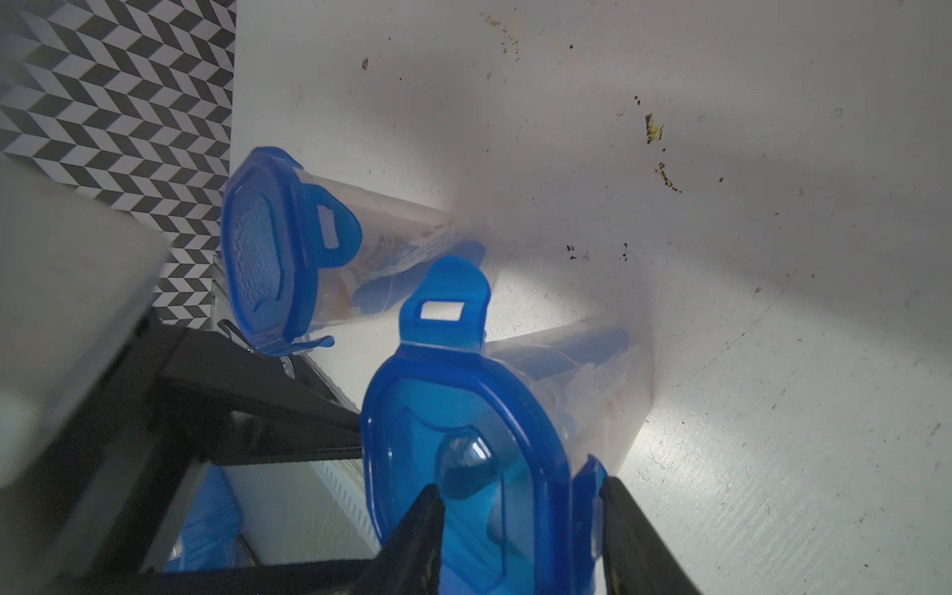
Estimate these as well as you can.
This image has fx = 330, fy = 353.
Input: Sideways adjustment for the lid at 289,228? A rough figure will do. Don't use digits.
Output: Left: nine centimetres.
Input: what depth is the lid at 289,228 at
A rough figure will do. Don't use digits.
Output: Fourteen centimetres.
Input: I'm the arm. In my wrist camera, how far is the lid at 289,228 above or below where I'm pointing? A rough figure will do. Don't use digits.
Output: Up: six centimetres.
